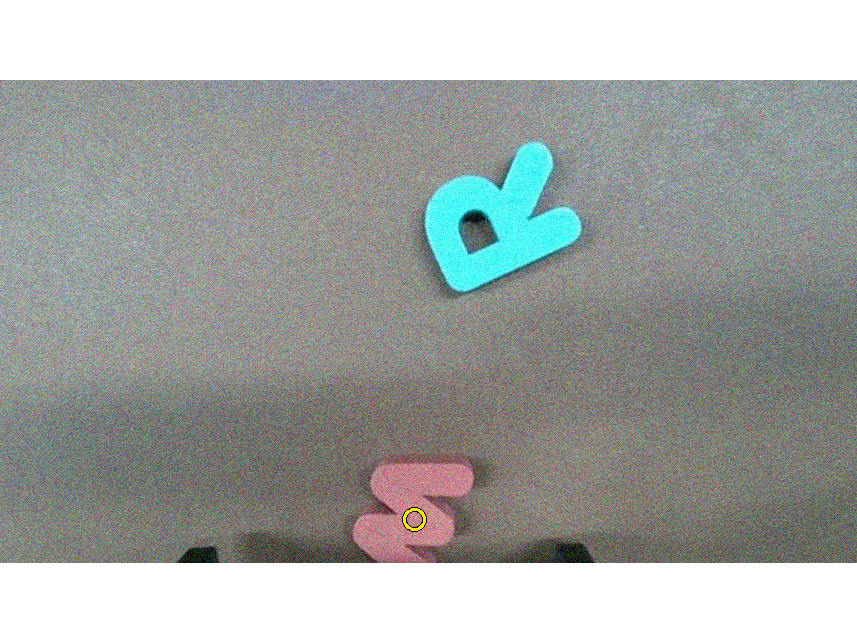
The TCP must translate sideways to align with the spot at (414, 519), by 0.008 m to the right.
